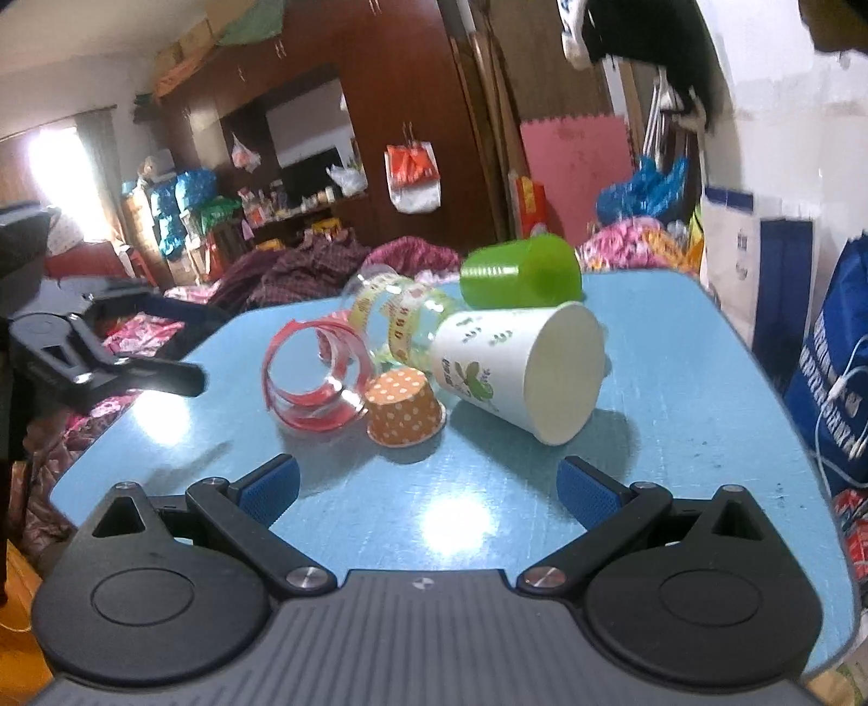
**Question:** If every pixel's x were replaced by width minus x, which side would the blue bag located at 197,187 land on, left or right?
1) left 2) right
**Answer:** 2

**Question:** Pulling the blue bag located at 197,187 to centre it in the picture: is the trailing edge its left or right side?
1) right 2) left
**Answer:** 2

